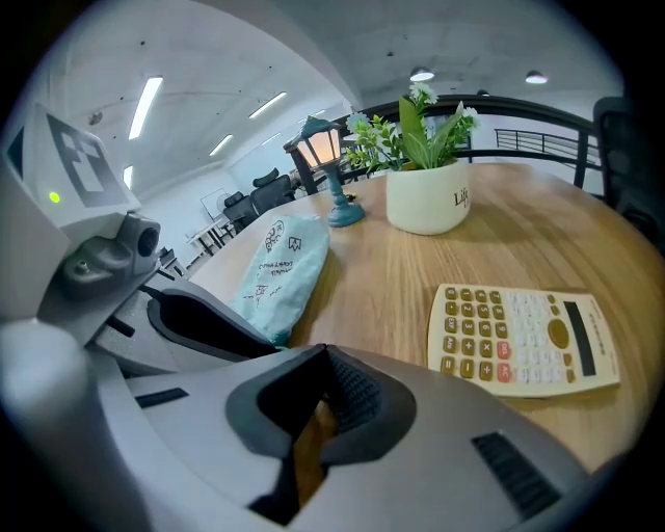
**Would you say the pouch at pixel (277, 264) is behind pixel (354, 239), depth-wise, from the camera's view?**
nope

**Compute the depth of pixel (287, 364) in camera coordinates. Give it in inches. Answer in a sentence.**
From where the picture was taken, pixel (287, 364) is about 3.0 in away.

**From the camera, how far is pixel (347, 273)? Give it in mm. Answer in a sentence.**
Pixel (347, 273) has a depth from the camera of 173 mm.

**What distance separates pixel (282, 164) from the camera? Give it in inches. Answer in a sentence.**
Seen from the camera, pixel (282, 164) lies at a depth of 156.9 in.

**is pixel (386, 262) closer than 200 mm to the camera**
yep

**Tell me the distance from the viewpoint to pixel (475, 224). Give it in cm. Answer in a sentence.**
The estimated depth of pixel (475, 224) from the camera is 15.5 cm.

